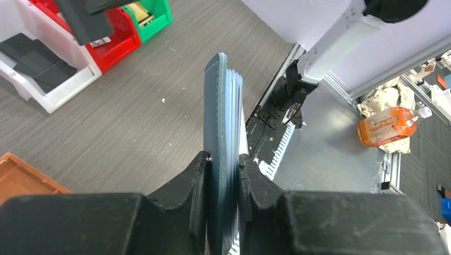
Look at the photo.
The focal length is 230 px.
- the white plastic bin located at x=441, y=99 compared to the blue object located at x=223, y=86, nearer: The blue object
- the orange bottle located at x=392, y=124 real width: 3.9 inches
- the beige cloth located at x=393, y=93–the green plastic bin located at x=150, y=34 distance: 33.5 inches
